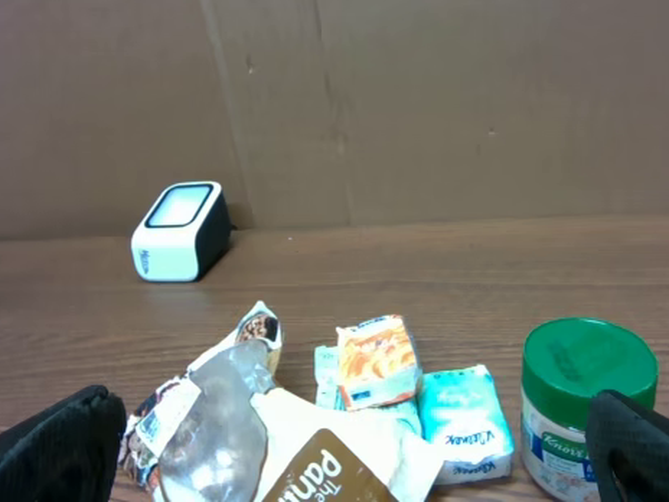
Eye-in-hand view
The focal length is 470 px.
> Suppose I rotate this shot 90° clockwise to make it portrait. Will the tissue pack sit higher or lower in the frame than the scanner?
Lower.
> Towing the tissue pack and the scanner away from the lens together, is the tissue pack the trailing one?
Yes.
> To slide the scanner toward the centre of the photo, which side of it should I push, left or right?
Left.
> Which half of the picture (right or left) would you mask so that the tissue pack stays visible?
Left.
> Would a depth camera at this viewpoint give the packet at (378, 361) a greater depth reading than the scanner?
No.
